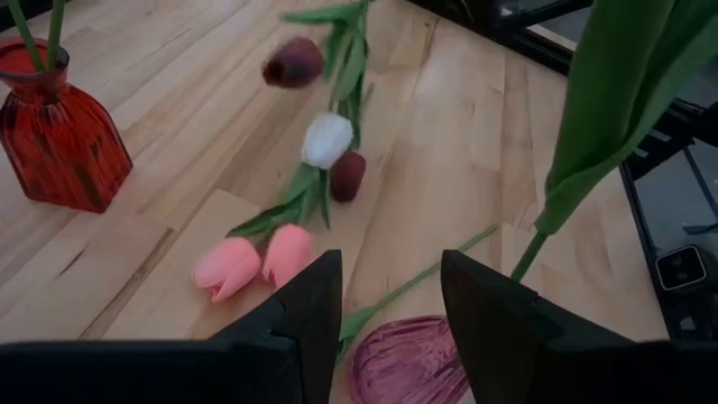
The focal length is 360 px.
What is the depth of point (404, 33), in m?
0.58
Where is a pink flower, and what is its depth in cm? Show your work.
Pixel: (226, 269)
Opposite edges: (202, 287), (252, 247)
Apparent size = √((252 - 202)² + (287 - 247)²) = 64 px
True size ≈ 4.4 cm
Distance = focal length · true size / apparent size = 360 · 4.4 / 64 = 24.8 cm
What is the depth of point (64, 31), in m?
0.37
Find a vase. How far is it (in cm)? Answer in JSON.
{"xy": [68, 157], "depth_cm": 23.3}
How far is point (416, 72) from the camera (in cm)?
52.5
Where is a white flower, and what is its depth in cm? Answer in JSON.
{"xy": [328, 139], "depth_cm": 29.3}
